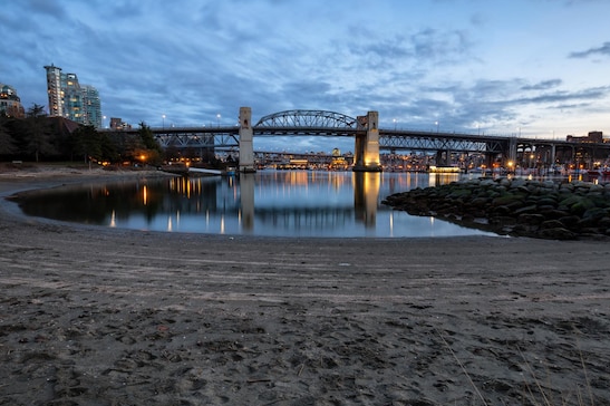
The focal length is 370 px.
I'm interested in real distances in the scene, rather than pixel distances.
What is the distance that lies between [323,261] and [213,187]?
143ft

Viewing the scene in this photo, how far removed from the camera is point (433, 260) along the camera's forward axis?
9172 mm

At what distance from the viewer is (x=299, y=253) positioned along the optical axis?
1007 cm

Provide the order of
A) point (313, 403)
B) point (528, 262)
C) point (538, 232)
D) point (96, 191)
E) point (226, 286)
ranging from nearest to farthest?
point (313, 403) < point (226, 286) < point (528, 262) < point (538, 232) < point (96, 191)

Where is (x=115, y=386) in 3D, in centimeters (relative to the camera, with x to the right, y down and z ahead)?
(-163, 158, 316)

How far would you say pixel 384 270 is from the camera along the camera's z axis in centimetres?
804

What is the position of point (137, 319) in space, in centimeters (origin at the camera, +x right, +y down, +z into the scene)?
(-217, 152, 478)

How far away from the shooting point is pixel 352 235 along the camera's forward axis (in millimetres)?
15687

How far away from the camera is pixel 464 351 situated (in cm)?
393

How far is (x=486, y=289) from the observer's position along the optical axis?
6444 millimetres

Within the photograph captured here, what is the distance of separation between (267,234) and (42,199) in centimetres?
2277

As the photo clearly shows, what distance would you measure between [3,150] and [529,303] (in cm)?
7431

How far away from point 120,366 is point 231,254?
622 cm

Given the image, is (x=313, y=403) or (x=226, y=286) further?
(x=226, y=286)

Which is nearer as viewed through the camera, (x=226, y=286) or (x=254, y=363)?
(x=254, y=363)

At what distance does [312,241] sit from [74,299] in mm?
8273

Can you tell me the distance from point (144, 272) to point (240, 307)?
3116 mm

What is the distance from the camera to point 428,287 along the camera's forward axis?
21.6ft

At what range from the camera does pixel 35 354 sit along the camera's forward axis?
372 cm

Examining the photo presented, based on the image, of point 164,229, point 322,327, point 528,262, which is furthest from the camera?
point 164,229

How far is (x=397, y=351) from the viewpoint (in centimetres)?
393

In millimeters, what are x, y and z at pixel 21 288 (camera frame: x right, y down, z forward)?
(-4672, 1414, 6072)

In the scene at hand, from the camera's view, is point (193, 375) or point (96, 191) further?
point (96, 191)
